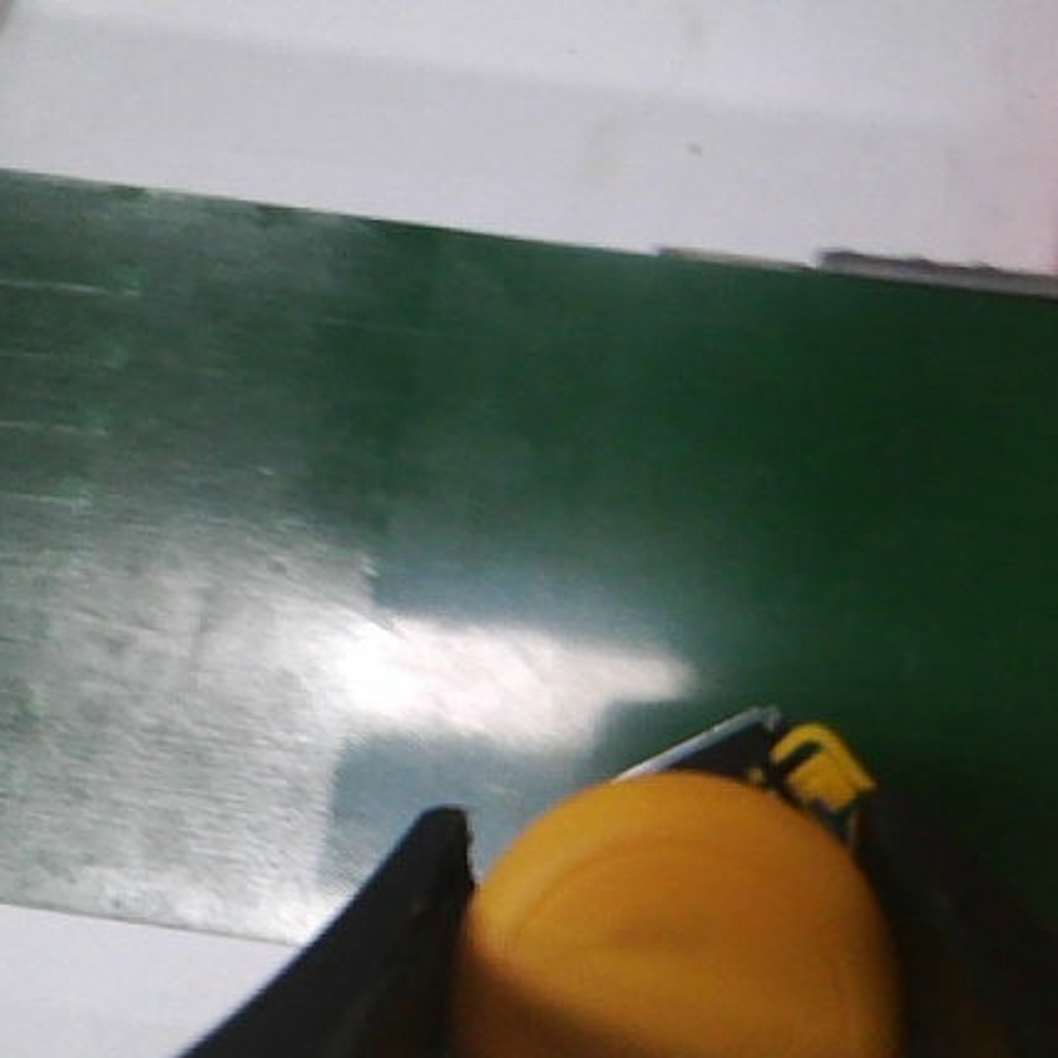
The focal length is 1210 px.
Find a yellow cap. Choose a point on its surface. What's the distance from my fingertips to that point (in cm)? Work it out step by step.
Where the fingertips would meet: pixel (686, 898), depth ≈ 11.7 cm
Yellow cap: pixel (676, 990), depth ≈ 9.1 cm
Ahead = object depth - fingertip depth = 9.1 - 11.7 = -2.6 cm
Right of the fingertips ≈ -0.1 cm
Down from the fingertips ≈ 0.0 cm
Distance = sqrt(ahead^2 + right^2 + down^2) = sqrt((-2.6)^2 + (-0.1)^2 + 0.0^2) = 2.6 cm
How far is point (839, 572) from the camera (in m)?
0.239
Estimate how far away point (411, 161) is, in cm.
33.4
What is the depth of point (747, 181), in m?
0.330
